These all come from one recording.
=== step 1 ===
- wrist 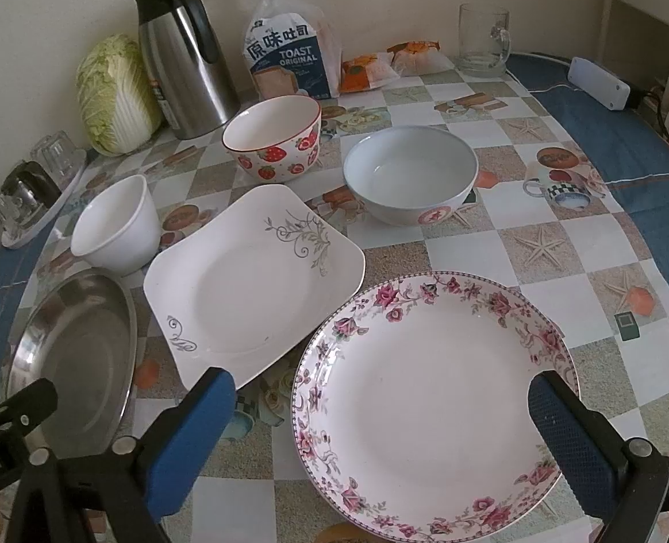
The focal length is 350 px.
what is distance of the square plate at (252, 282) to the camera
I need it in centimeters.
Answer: 30.5
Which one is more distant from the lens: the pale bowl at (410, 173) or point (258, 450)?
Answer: pale bowl at (410, 173)
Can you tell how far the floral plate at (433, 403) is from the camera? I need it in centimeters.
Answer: 21.4
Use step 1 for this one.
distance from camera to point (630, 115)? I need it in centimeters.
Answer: 36.2
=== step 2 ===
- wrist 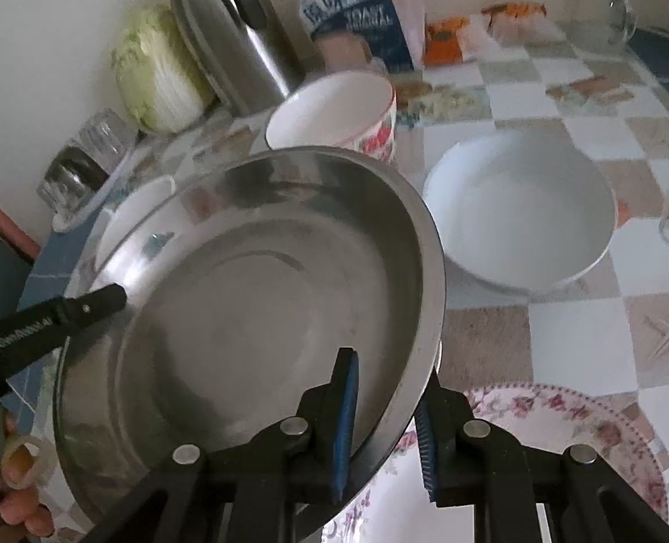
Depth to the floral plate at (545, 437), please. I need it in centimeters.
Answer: 14.6
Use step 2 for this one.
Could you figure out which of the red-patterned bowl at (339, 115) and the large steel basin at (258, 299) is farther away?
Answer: red-patterned bowl
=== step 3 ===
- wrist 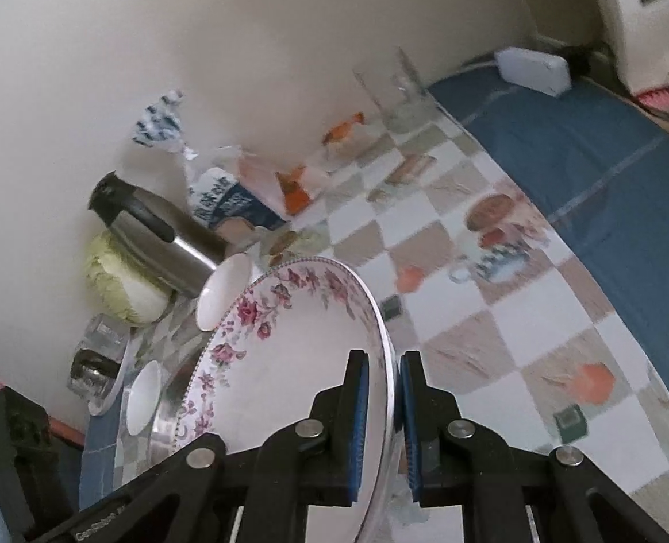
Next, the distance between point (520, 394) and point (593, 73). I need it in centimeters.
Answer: 42.9
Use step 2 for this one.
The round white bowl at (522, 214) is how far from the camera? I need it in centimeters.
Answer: 19.8
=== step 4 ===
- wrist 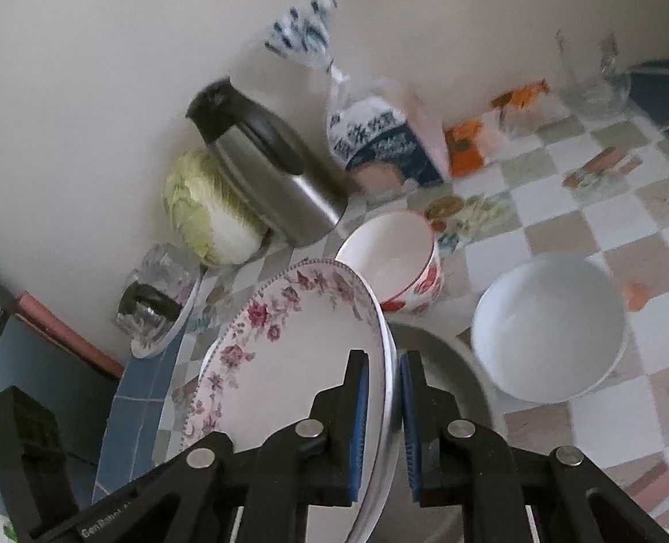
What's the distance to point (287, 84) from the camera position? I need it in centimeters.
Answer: 48.2
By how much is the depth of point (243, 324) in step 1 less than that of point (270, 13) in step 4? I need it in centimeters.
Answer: 11.4
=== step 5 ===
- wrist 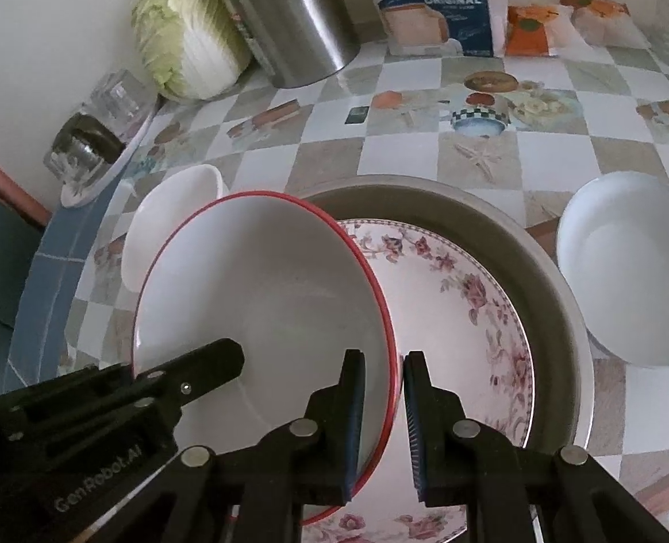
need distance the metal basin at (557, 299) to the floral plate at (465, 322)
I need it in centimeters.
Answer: 5.0
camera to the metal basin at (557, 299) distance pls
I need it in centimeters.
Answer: 14.0
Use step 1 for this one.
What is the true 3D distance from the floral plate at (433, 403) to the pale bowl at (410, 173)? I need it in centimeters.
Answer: 20.6
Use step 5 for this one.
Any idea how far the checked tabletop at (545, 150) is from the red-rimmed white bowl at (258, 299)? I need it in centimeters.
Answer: 24.1
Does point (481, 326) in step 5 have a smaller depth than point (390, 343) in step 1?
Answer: Yes
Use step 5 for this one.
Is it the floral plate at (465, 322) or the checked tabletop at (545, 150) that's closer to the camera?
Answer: floral plate
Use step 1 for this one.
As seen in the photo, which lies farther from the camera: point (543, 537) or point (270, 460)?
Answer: point (270, 460)
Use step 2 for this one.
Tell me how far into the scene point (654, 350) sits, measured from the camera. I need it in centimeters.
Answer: 14.3
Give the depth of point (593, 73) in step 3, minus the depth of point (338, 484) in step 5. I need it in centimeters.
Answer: 25.6
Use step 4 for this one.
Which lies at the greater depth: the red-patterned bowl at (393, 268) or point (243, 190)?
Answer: point (243, 190)
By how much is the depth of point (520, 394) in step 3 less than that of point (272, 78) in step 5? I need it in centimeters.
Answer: 17.2
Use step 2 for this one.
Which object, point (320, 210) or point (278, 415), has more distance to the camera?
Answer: point (320, 210)
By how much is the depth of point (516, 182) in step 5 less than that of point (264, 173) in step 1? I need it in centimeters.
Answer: 13.0
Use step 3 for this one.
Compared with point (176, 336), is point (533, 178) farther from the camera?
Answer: No
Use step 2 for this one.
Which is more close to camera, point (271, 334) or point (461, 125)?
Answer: point (271, 334)
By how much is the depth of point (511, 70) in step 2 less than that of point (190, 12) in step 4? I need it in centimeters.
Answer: 8.3
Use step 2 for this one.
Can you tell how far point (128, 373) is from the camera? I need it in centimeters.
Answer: 20.0
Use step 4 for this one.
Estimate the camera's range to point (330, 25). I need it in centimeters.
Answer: 40.1
